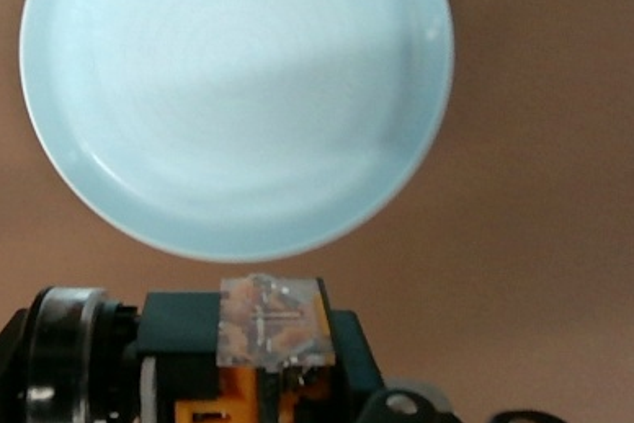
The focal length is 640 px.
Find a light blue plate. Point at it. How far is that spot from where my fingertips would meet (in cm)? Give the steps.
Where the fingertips would meet: at (184, 357), depth ≈ 16.4 cm
Light blue plate: at (236, 38), depth ≈ 28.0 cm
Forward = object depth - fingertip depth = 28.0 - 16.4 = 11.6 cm
Right of the fingertips ≈ 1.6 cm
Down from the fingertips ≈ -9.7 cm
Distance = √(forward² + right² + down²) = √(11.6² + 1.6² + (-9.7)²) = 15.2 cm
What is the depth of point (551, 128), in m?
0.301
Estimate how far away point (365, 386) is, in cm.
12.1
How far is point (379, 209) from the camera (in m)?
0.314
